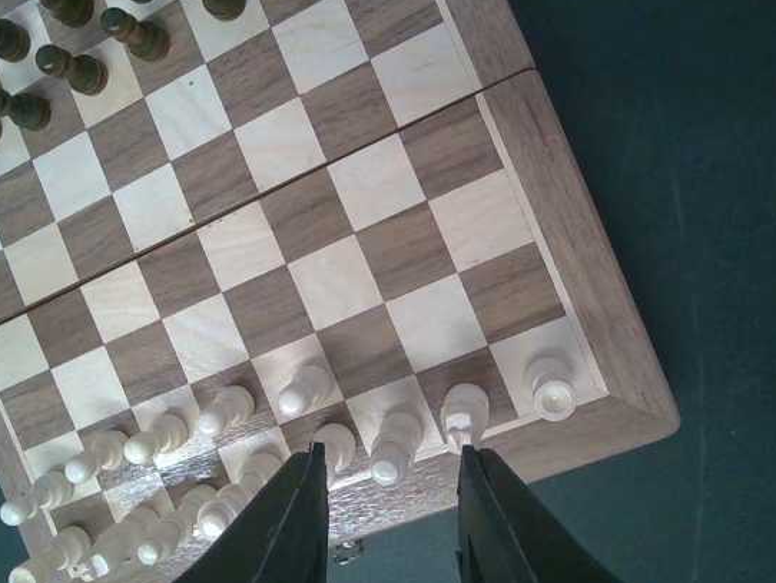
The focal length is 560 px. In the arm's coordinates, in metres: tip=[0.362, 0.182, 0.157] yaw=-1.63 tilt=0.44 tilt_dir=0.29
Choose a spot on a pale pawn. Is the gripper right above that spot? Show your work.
Pale pawn: at (69, 547)
Spot straight below the gripper: (441, 357)
Error right in the image ~ -0.163 m
Error up in the image ~ -0.087 m
Image right, in the arm's axes = (cos(yaw), sin(yaw)) = (cos(-1.63), sin(-1.63)) = (-0.059, -0.998)
Image up, in the arm's axes = (-sin(yaw), cos(yaw)) = (0.998, -0.059)
Move = error right * image right + error up * image up = -0.163 * (-0.059, -0.998) + (-0.087) * (0.998, -0.059) = (-0.077, 0.168) m
New position = tip + move = (0.362, 0.182) + (-0.077, 0.168) = (0.285, 0.350) m
Length of the move = sqrt((-0.077)**2 + 0.168**2) = 0.185 m
Lined up (within 0.02 m)? 0.185 >= 0.02, so no
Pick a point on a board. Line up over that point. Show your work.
Board: at (397, 27)
Spot straight below the gripper: (441, 357)
Error right in the image ~ -0.015 m
Error up in the image ~ 0.124 m
Image right, in the arm's axes = (cos(yaw), sin(yaw)) = (cos(-1.63), sin(-1.63)) = (-0.059, -0.998)
Image up, in the arm's axes = (-sin(yaw), cos(yaw)) = (0.998, -0.059)
Move = error right * image right + error up * image up = -0.015 * (-0.059, -0.998) + 0.124 * (0.998, -0.059) = (0.125, 0.008) m
New position = tip + move = (0.362, 0.182) + (0.125, 0.008) = (0.487, 0.190) m
Length of the move = sqrt(0.125**2 + 0.008**2) = 0.125 m
Already lined up (within 0.02 m)? 0.125 >= 0.02, so no
